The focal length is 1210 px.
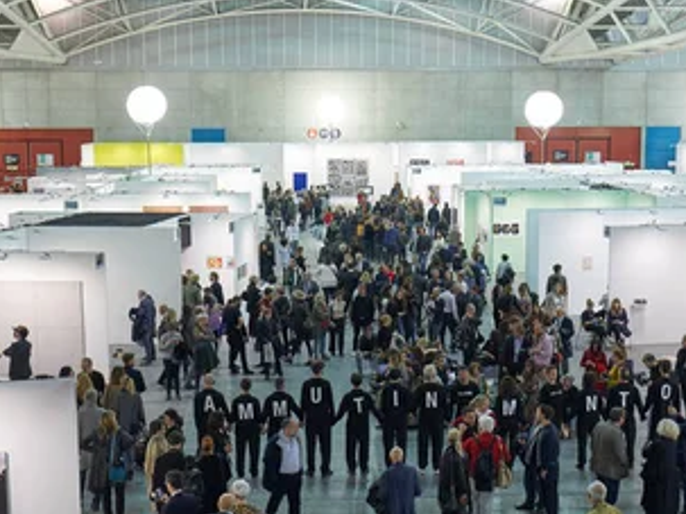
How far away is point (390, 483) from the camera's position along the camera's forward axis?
9695mm

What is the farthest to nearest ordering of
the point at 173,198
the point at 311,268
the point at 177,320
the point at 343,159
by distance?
1. the point at 343,159
2. the point at 311,268
3. the point at 173,198
4. the point at 177,320

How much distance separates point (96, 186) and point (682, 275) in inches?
489

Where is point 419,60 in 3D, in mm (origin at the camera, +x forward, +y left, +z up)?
(44527, -2817, 7166)

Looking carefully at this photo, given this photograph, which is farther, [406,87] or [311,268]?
[406,87]

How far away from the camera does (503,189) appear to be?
24844 millimetres

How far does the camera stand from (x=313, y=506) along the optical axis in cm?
1206

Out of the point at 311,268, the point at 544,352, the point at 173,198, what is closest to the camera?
the point at 544,352

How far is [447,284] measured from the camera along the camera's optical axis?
66.3 ft

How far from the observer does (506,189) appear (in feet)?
81.6

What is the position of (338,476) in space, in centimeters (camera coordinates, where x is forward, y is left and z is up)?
(1313, 5, -239)

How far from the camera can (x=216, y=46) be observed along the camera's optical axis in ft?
146

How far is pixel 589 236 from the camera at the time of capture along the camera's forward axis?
2240cm

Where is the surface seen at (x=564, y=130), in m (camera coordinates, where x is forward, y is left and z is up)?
(45.37, -8.31, 4.74)

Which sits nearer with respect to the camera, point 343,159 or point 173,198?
point 173,198

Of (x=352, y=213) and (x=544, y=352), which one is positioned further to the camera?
(x=352, y=213)

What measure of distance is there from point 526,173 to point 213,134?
18.2 m

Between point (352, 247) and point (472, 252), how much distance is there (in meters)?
3.31

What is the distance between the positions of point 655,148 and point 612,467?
36.3 m

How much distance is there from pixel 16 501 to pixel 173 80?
3708 cm

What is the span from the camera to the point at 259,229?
1083 inches

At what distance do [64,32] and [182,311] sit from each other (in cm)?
2575

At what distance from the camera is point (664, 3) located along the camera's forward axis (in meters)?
35.5
